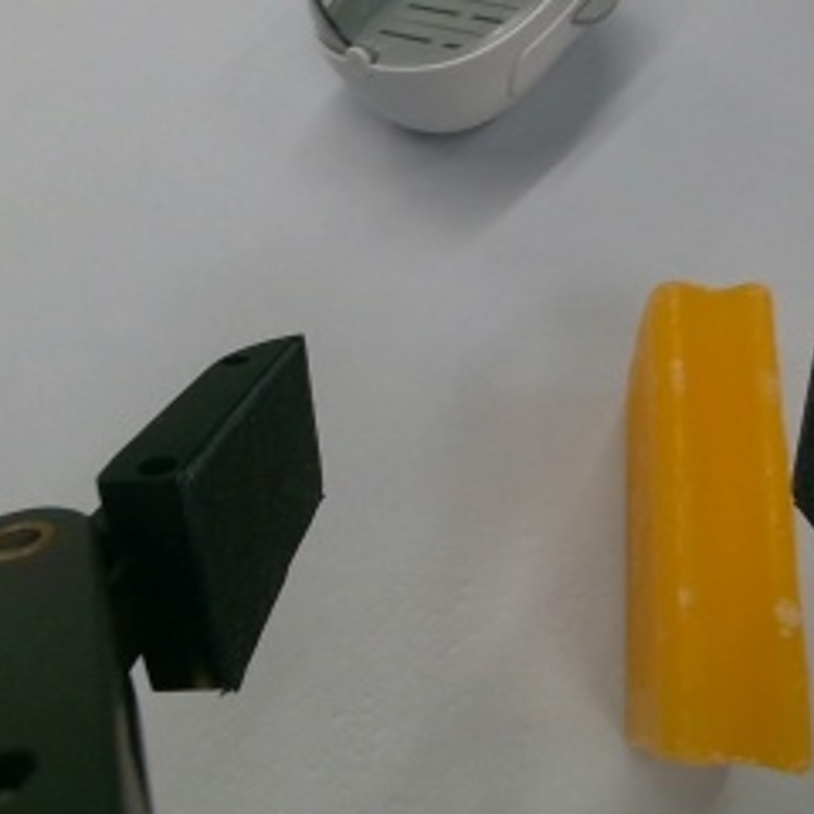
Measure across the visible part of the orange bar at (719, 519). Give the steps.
True size ~ 10.4 cm
Endpoints: (719, 289), (719, 764)
Size in the image = 764 - 289 = 475 px
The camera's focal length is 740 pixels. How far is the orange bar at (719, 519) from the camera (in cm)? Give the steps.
Depth = focal length * true size / size in the image = 740 * 10.4 / 475 = 16.2 cm
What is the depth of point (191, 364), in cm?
24.6
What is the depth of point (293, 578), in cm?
21.7
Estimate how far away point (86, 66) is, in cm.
30.2
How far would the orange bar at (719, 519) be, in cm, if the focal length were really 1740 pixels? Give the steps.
Depth = focal length * true size / size in the image = 1740 * 10.4 / 475 = 38.1 cm
